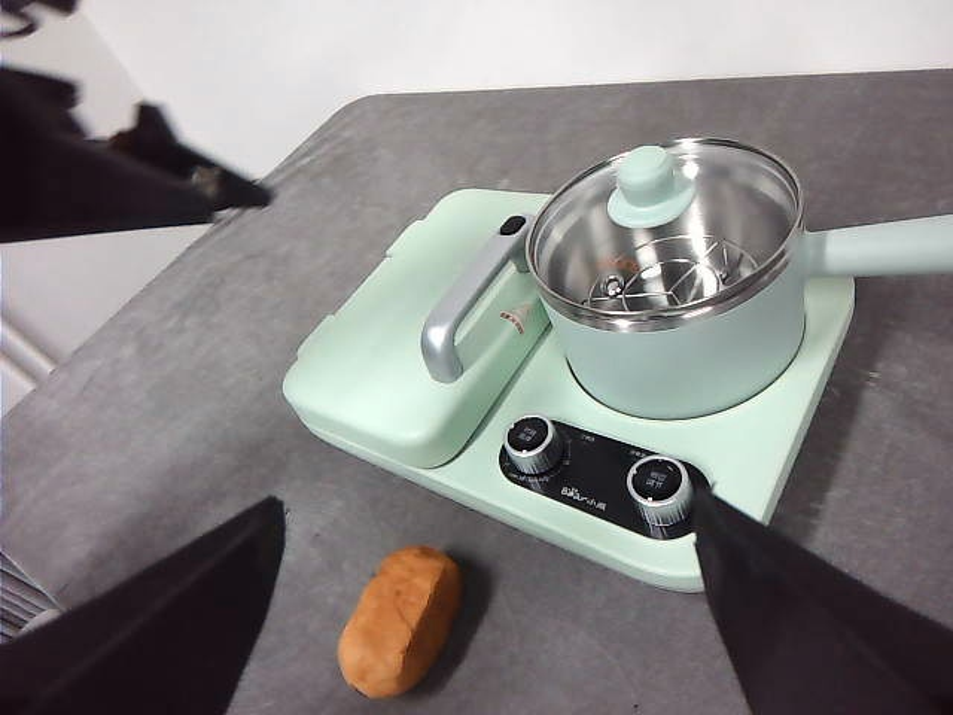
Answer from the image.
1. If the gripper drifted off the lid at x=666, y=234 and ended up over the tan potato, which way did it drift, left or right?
left
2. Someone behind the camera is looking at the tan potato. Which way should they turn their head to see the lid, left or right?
right
